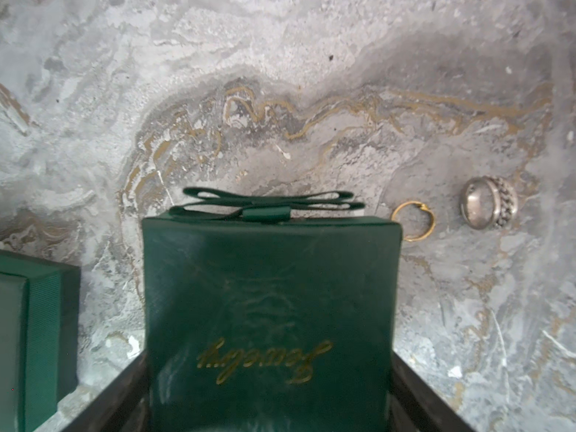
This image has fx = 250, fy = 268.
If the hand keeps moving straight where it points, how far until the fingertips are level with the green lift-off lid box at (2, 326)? 2.9 cm
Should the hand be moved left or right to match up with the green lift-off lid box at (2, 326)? Left
